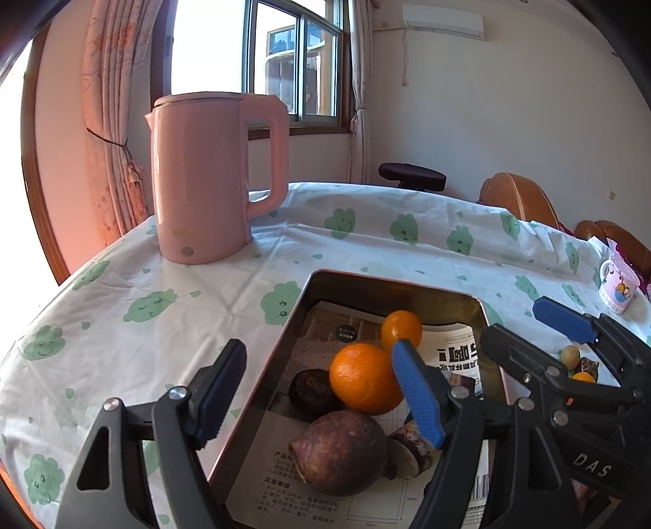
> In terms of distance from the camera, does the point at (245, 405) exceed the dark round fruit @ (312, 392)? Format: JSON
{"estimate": false}
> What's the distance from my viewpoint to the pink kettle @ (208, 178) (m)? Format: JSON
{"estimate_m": 0.254}
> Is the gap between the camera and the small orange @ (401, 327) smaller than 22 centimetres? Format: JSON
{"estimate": true}
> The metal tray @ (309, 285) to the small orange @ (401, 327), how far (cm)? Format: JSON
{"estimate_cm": 7.9}
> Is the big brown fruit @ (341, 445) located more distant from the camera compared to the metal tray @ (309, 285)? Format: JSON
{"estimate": false}
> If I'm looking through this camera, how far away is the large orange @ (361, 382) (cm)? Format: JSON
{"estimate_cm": 12.4}
